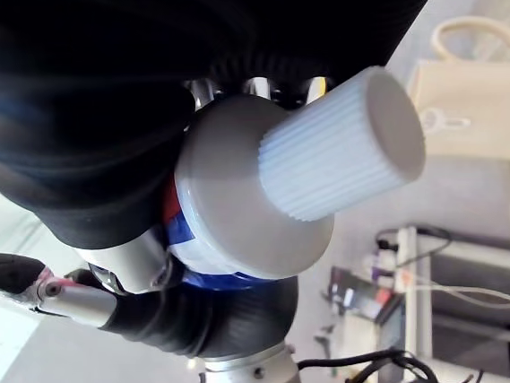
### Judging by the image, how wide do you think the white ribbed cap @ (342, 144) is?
About 3.0 cm across.

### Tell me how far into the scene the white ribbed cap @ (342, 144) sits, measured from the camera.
Depth: 6.8 cm.

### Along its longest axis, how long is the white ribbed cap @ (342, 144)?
That's around 4.8 cm.

